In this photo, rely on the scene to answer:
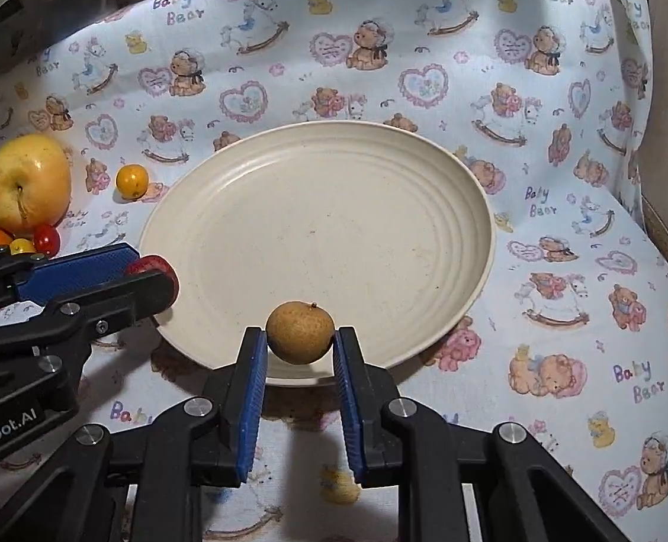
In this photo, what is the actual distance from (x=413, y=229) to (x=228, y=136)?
0.158 meters

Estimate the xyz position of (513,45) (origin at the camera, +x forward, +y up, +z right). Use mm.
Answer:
(196, 153, 131)

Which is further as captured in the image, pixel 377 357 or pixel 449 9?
pixel 449 9

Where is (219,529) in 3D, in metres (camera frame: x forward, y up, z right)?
(0.114, -0.106, -0.043)

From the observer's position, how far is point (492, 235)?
0.537 feet

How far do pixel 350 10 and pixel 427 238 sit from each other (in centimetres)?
15.2

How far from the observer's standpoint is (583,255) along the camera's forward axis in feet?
0.690

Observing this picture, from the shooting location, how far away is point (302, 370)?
0.145m

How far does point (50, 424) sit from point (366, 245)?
0.168m

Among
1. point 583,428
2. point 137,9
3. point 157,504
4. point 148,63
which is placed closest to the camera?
point 157,504

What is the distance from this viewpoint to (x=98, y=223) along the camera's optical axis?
0.247 metres

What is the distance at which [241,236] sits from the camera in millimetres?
213

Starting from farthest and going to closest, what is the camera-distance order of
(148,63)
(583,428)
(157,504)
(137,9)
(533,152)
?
(533,152) > (148,63) > (137,9) > (583,428) > (157,504)

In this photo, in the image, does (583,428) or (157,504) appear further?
(583,428)

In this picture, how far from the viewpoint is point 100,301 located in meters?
0.110

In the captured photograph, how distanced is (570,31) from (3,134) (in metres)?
0.501

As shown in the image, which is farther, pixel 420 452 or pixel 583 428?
pixel 583 428

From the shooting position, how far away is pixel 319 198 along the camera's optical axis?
22.5 cm

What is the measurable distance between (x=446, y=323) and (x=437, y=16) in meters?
0.196

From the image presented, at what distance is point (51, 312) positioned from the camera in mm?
91

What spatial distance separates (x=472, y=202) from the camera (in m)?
0.191

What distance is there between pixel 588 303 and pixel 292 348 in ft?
0.564

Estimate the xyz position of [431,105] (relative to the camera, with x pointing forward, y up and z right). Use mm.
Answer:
(237, 117, 73)
